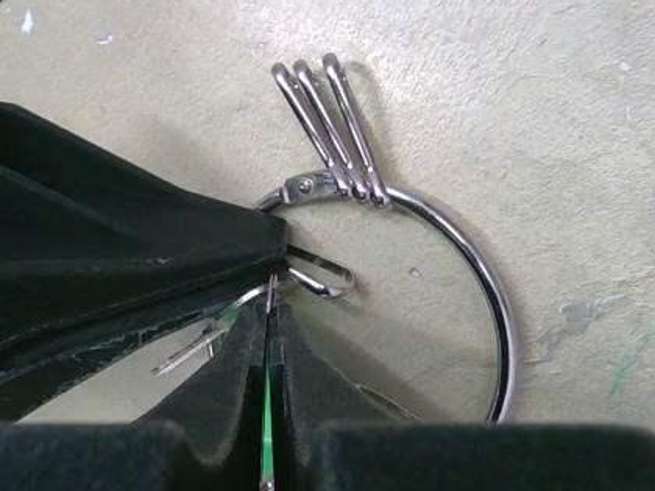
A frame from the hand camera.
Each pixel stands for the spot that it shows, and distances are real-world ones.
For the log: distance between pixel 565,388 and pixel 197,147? 4.4 in
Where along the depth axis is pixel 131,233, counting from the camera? 5.3 in
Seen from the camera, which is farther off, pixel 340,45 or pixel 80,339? Pixel 340,45
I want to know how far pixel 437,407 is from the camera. 5.9 in
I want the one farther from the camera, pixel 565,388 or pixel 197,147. Pixel 197,147
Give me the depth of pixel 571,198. 5.2 in
